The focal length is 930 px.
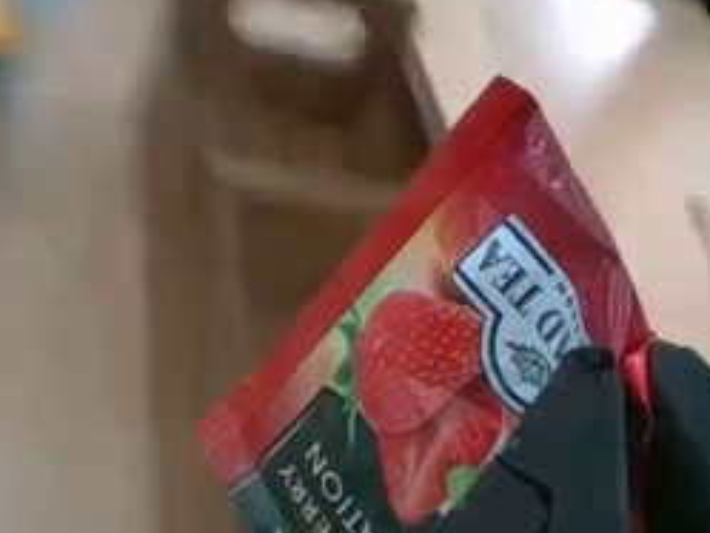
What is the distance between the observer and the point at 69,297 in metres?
0.251

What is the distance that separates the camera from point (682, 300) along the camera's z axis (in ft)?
1.149

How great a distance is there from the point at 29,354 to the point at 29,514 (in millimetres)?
41

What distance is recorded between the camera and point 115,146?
0.959 feet

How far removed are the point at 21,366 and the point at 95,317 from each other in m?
0.022

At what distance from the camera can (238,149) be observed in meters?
0.309

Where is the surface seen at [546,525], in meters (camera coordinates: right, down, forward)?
(0.013, 0.018, 0.064)

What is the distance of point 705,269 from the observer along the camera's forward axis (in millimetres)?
371

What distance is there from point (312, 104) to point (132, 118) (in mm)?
57

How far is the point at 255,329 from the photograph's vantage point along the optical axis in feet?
0.867

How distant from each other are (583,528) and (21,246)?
220 mm

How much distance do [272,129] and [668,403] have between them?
0.249m

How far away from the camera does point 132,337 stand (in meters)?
0.250

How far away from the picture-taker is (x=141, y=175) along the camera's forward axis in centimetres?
28.8

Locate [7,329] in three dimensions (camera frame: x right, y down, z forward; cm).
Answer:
(-8.1, 1.4, 24.0)

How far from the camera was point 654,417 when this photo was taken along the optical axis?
0.086 metres

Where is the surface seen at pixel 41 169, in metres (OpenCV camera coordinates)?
(-0.086, -0.028, 0.277)
